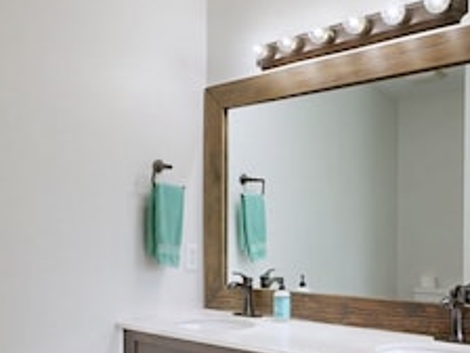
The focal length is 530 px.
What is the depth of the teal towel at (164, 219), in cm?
237.5
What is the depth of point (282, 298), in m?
2.385
